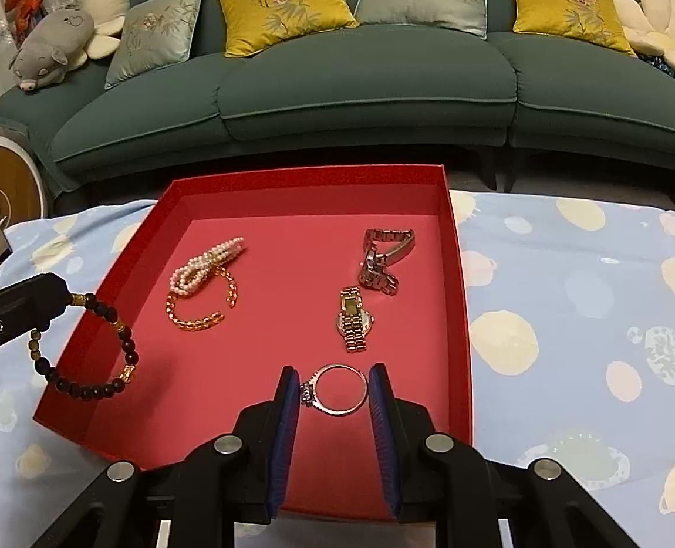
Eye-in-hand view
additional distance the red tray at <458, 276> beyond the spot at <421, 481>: 12.3 cm.
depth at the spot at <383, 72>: 69.8 cm.
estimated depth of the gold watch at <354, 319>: 22.3 cm.
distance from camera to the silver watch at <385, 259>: 25.6 cm.
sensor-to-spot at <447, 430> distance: 17.4 cm.
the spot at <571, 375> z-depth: 18.1 cm.
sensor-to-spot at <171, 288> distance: 25.7 cm.
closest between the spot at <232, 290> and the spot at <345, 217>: The spot at <232, 290>.
